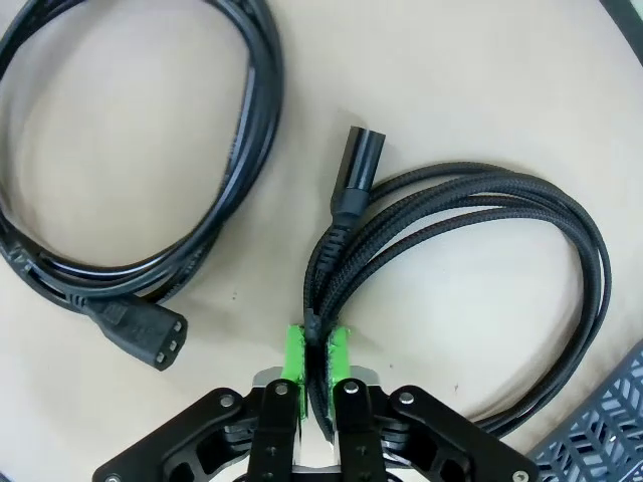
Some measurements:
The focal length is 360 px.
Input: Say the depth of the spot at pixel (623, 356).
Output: around 0.189 m
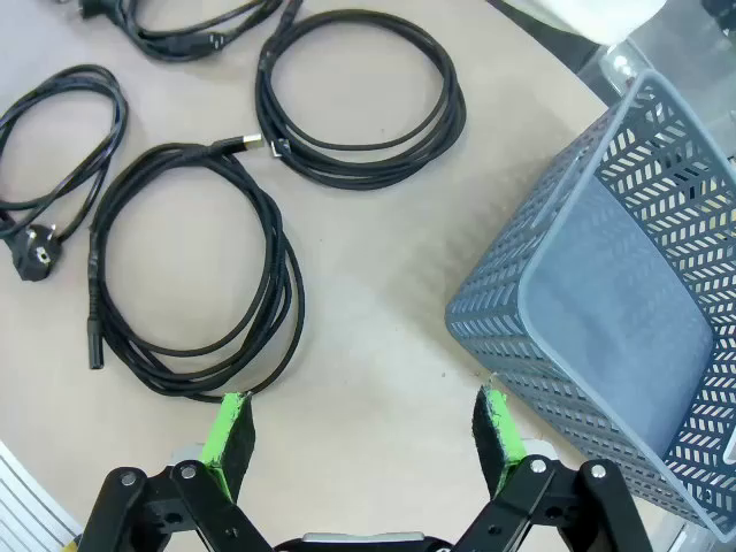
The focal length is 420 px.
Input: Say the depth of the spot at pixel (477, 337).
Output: around 0.248 m
